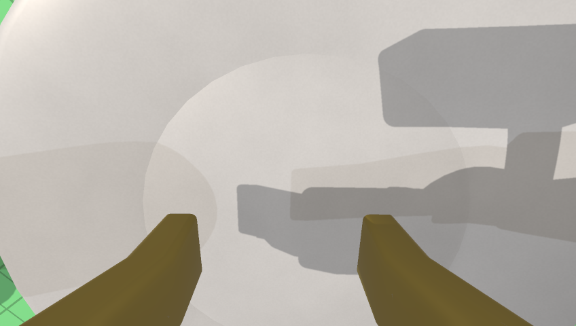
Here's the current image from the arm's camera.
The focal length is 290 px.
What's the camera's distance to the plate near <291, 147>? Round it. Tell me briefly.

4 in from the camera.

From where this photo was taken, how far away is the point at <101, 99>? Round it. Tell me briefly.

Close to 4 in.

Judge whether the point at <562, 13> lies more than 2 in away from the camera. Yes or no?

Yes.

